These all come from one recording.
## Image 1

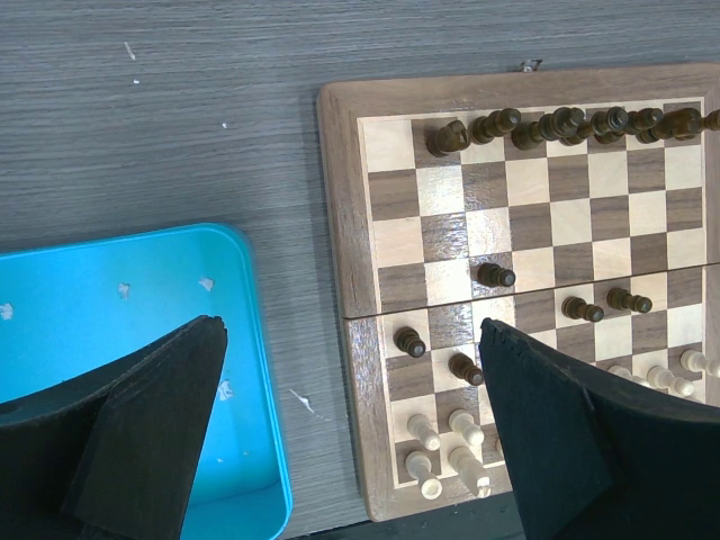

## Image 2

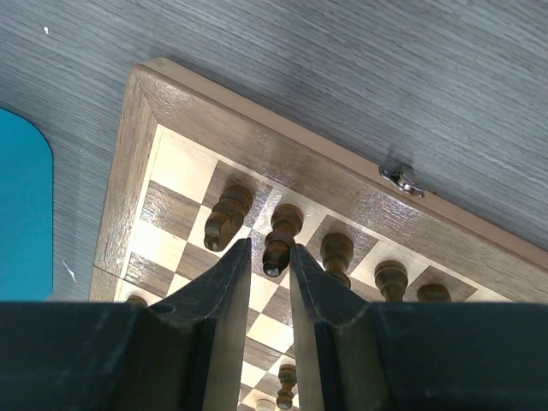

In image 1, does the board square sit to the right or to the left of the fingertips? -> Right
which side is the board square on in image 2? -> Left
